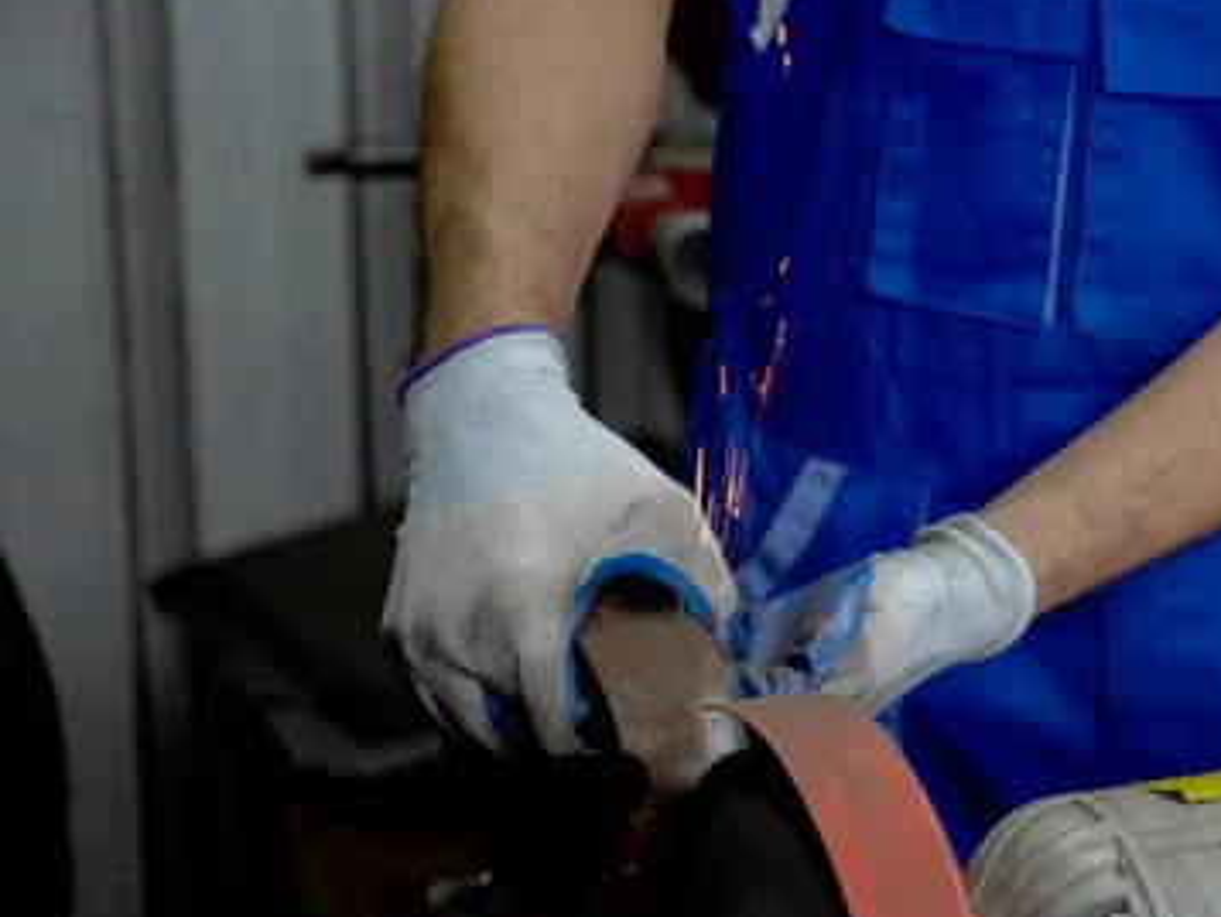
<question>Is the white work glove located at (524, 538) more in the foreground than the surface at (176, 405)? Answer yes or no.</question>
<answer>yes</answer>
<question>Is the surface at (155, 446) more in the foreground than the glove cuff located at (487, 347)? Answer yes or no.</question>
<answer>no</answer>
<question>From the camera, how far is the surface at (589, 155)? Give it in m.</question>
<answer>It's 1.705 metres away.</answer>
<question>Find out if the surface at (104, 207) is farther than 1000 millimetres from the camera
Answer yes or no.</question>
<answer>yes</answer>
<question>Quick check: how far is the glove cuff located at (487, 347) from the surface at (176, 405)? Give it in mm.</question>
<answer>About 1330 millimetres.</answer>
